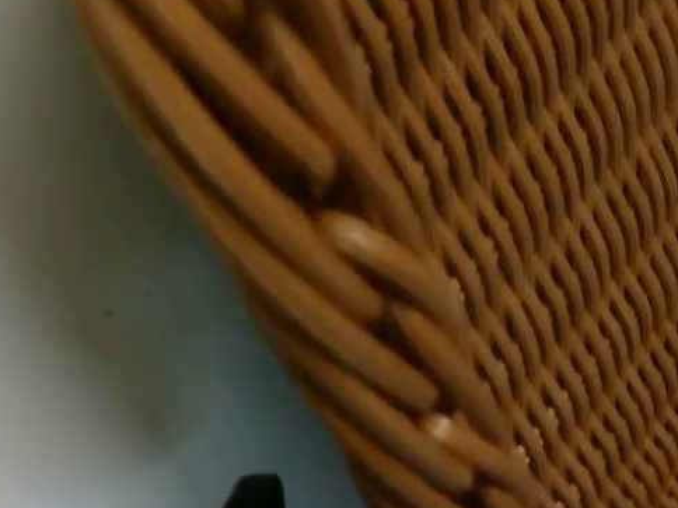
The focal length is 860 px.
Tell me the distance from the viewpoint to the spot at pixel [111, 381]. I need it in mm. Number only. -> 152
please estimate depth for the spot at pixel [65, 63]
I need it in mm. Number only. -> 138
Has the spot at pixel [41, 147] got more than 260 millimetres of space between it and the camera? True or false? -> False.
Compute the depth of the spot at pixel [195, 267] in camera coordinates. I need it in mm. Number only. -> 160
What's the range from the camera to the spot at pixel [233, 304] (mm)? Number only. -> 166
